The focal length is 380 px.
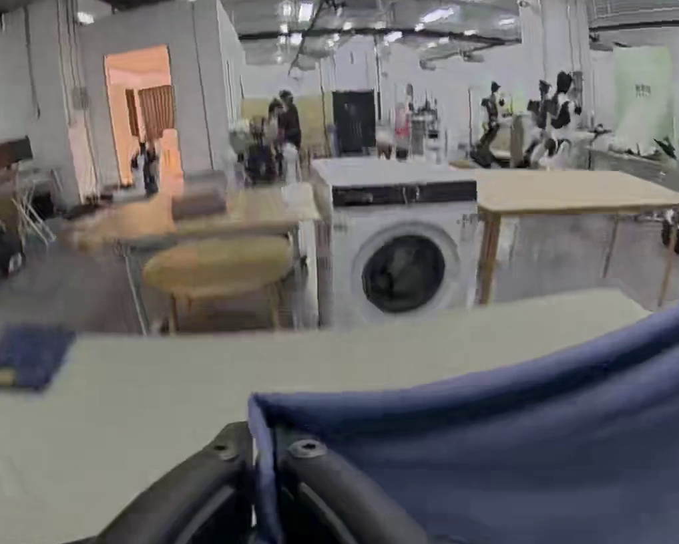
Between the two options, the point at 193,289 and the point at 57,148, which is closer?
the point at 193,289

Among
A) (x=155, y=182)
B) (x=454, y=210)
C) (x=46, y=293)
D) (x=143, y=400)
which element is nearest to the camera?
(x=143, y=400)

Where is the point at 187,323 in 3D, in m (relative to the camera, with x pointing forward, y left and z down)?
(1.956, 0.827, 0.293)

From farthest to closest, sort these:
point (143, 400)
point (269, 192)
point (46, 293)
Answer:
point (46, 293), point (269, 192), point (143, 400)

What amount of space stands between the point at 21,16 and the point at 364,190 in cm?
614.6

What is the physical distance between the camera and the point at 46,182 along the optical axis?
4.18m

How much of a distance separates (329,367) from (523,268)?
2.32m

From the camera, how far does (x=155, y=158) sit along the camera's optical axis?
3.11 meters

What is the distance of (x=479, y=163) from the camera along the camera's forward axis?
20.620 feet

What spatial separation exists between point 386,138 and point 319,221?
2.228 feet

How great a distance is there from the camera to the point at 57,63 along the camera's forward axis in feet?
12.66

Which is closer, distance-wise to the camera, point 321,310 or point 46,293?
point 321,310

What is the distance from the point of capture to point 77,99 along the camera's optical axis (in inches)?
175.34

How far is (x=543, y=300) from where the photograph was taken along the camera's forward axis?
1104mm

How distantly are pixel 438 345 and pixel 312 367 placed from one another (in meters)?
0.32

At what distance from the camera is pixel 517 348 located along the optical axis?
899mm

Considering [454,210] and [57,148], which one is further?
[57,148]

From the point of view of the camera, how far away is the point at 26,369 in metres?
0.68

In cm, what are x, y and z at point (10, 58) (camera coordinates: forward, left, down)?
(345.9, 462.3, -319.0)

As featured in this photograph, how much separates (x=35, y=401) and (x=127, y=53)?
20.137ft

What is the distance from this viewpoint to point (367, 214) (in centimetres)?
135.1

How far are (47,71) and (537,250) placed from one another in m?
6.50

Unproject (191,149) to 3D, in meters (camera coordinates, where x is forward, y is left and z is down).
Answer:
(5.558, 2.318, -1.989)
